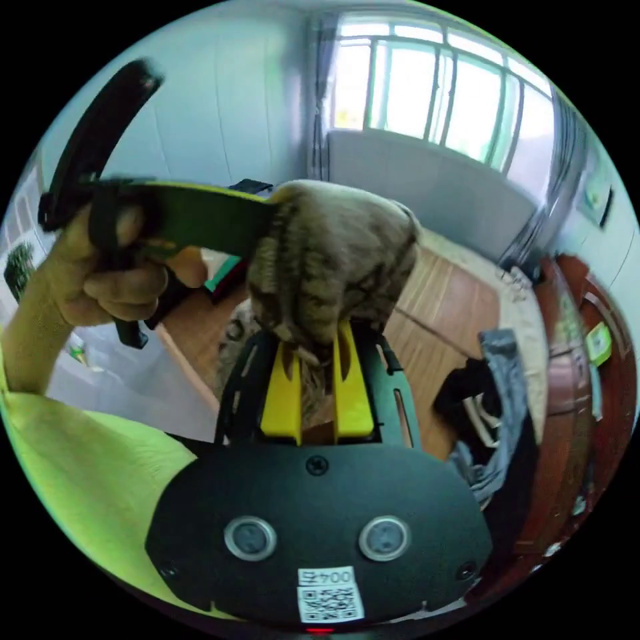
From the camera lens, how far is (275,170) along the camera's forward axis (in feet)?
6.104

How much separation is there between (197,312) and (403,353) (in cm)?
99.0

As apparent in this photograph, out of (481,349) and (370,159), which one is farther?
(370,159)

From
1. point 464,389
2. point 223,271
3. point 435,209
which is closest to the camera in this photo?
point 464,389

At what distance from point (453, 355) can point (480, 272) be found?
2.693 feet

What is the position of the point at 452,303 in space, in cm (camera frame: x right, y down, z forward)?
(70.5, -11.9, 86.4)

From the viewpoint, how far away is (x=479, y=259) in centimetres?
111.4

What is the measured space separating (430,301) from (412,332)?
0.247 m

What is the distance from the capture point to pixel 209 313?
2.707 ft

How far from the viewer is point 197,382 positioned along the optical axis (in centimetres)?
65.7

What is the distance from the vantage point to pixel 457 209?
1403mm

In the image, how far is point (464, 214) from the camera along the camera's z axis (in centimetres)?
138.9

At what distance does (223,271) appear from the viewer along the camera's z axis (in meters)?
0.778

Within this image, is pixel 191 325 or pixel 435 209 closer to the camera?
pixel 191 325

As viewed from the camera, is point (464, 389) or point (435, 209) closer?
point (464, 389)

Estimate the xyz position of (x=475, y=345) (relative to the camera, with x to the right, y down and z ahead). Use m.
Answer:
(0.749, 0.097, 0.726)

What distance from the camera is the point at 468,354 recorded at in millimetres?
703

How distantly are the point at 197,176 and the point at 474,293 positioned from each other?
8.408 feet

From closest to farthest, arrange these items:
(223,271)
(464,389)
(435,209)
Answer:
(464,389), (223,271), (435,209)

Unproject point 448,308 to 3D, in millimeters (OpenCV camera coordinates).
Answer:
(661, -91, 846)

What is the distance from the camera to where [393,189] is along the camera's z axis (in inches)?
67.77

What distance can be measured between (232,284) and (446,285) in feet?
3.907

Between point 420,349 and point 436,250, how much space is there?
0.857 meters
